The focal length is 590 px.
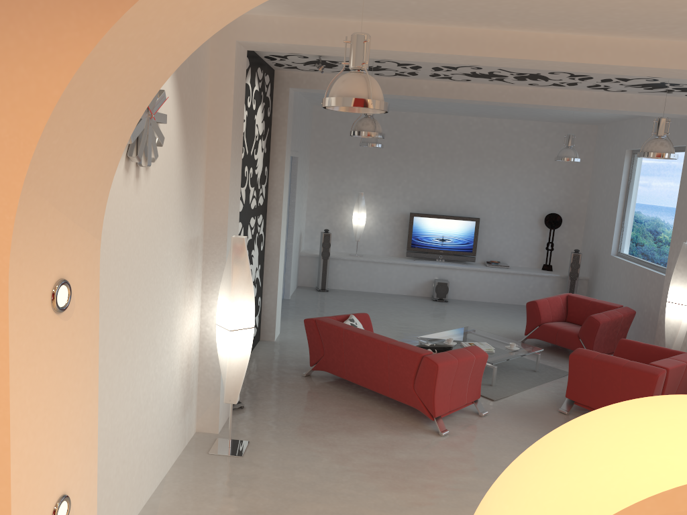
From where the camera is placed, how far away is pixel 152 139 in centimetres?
352

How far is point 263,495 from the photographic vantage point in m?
4.29

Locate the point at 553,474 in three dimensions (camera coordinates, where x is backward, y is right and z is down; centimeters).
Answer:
(-180, 64, 66)

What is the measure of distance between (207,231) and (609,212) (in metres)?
8.06

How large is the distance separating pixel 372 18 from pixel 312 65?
2.47m

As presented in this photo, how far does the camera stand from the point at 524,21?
423 cm

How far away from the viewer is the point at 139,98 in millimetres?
1827

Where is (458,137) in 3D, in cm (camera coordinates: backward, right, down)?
(-1159, 224, -235)

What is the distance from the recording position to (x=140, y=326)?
12.2 feet

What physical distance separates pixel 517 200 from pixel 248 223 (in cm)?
680

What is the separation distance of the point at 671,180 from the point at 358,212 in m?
5.33

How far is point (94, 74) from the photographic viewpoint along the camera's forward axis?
1503 millimetres

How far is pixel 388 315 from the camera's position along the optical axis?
9.82m

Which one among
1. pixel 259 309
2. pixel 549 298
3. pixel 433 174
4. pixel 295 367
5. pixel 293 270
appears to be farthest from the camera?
pixel 433 174

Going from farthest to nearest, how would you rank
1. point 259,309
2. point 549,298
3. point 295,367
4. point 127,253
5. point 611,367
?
point 549,298, point 259,309, point 295,367, point 611,367, point 127,253

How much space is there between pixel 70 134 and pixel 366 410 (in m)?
4.84

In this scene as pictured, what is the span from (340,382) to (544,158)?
7.12 metres

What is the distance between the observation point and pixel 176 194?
4.19 metres

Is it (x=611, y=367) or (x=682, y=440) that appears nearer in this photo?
(x=682, y=440)

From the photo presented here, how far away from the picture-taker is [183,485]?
4.34 meters

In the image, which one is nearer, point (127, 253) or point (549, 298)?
point (127, 253)

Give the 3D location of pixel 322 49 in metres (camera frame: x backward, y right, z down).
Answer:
(-4.81, -0.17, -1.68)

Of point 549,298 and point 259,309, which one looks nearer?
point 259,309
